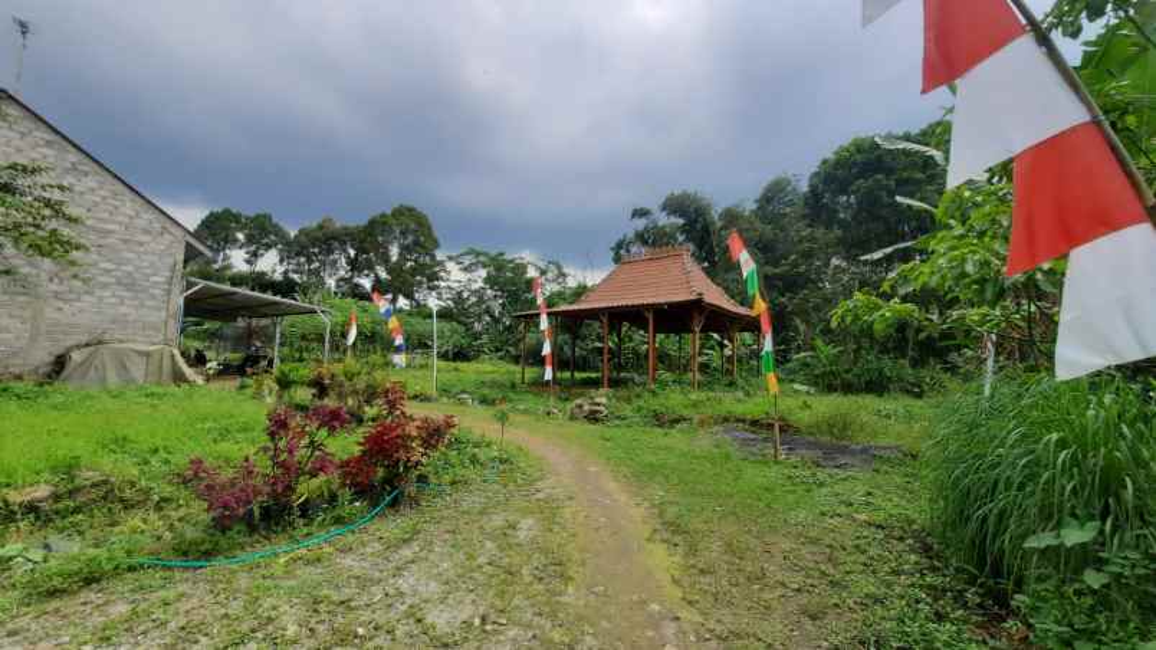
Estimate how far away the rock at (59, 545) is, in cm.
305.7
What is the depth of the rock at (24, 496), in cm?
352.9
